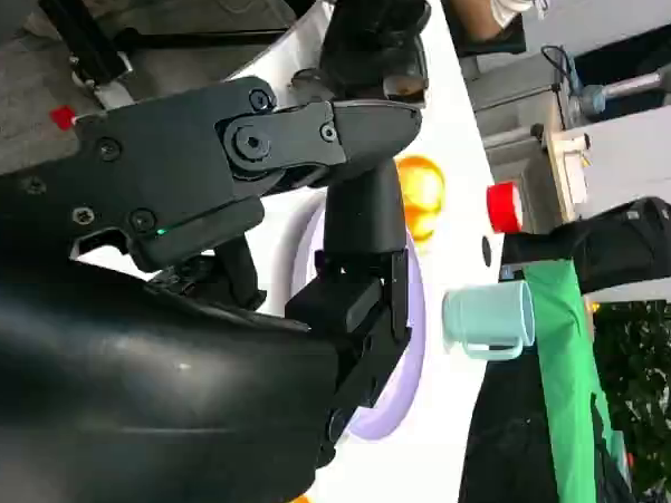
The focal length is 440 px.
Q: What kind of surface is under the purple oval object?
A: It is on a smooth white tabletop.
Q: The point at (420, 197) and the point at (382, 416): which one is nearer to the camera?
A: the point at (382, 416)
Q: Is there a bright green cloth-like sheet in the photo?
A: Yes, on the right side.
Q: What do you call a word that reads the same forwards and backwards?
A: A palindrome
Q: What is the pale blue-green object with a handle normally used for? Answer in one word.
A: Drinking
